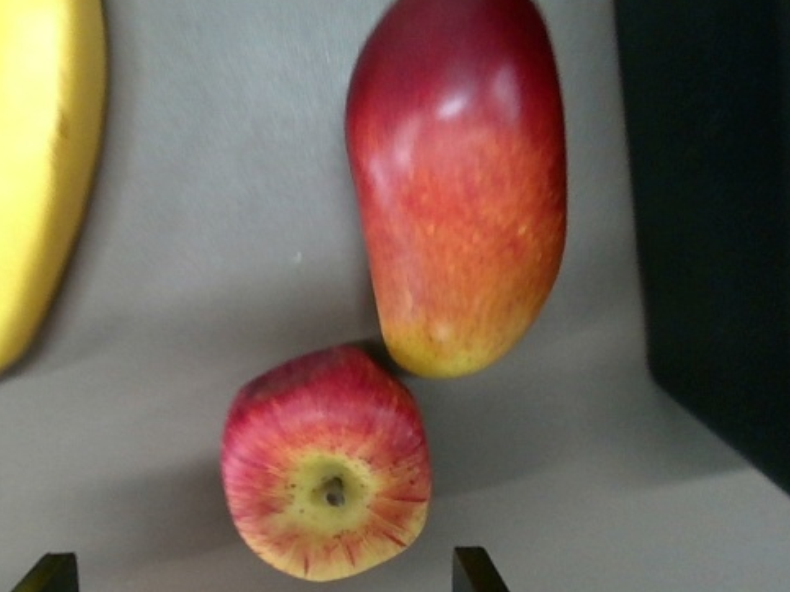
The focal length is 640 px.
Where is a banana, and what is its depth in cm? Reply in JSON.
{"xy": [36, 87], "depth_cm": 18.4}
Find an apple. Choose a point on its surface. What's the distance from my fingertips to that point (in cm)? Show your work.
Where the fingertips would meet: at (269, 564), depth ≈ 16.4 cm
Apple: at (324, 447), depth ≈ 18.2 cm
Ahead = object depth − fingertip depth = 18.2 − 16.4 = 1.8 cm
Right of the fingertips ≈ 1.5 cm
Down from the fingertips ≈ -2.7 cm
Total distance = √(ahead² + right² + down²) = √(1.8² + 1.5² + (-2.7)²) = 3.6 cm
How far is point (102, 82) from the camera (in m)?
0.206
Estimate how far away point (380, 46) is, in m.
0.176
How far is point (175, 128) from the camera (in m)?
0.219
